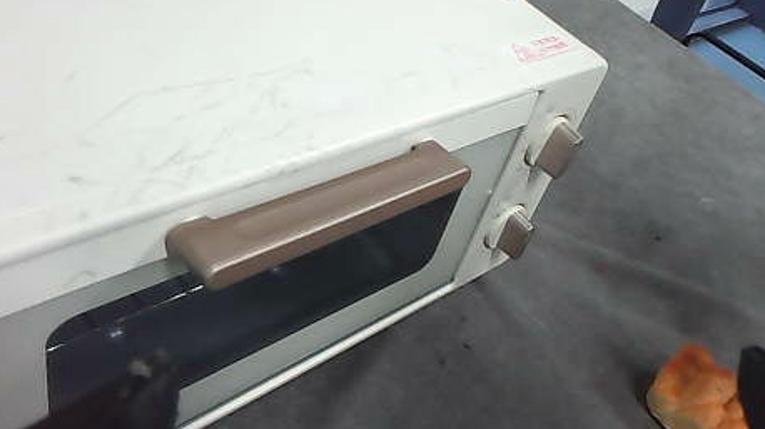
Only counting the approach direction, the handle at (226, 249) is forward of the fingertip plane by 14cm.
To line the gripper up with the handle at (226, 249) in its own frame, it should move 8cm left and 4cm down.
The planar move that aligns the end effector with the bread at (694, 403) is 15cm right and 23cm down.
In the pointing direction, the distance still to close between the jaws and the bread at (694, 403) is 31cm.
